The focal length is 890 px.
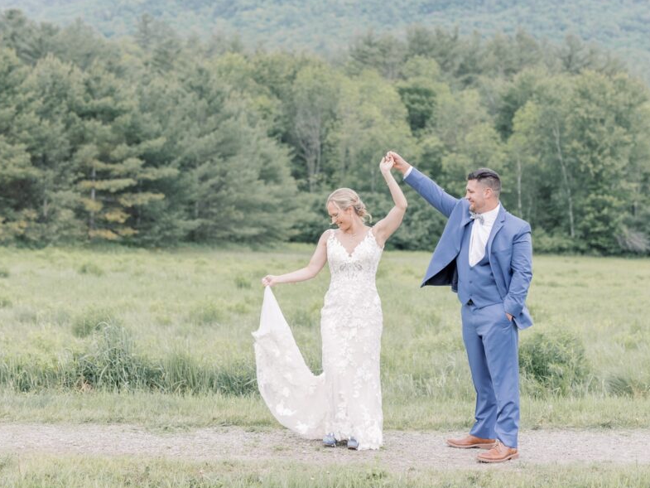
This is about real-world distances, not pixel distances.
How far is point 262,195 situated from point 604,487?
46.9 metres

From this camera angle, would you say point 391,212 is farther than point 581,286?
No

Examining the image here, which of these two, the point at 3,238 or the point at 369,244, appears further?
the point at 3,238

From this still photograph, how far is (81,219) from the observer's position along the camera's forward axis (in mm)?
47778

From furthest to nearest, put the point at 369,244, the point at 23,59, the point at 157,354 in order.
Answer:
the point at 23,59 > the point at 157,354 > the point at 369,244

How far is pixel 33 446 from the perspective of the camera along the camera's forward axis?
7.85 metres

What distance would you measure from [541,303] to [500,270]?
16565 mm

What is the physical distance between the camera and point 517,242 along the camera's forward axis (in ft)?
24.1

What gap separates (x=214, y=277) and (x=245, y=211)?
86.5 feet

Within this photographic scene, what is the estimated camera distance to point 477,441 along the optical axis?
25.3 ft

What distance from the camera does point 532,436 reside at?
8232 mm

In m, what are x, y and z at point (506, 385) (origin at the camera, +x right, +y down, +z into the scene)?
(1.52, 1.18, 7.38)

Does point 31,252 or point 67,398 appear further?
point 31,252

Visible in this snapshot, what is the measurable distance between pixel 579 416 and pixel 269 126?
5986 centimetres

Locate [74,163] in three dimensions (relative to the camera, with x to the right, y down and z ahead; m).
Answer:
(-13.04, -4.18, 46.42)

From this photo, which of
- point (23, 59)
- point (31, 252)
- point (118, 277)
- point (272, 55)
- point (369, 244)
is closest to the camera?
point (369, 244)

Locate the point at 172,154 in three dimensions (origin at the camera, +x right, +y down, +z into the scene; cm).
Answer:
(-851, -500, 4973)

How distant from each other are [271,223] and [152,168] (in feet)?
29.9

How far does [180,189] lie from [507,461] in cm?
4393

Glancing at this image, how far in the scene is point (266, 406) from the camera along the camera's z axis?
9.41 meters

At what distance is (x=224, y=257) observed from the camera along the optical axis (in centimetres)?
4391

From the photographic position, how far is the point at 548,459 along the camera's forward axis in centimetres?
740

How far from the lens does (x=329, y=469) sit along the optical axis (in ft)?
22.7
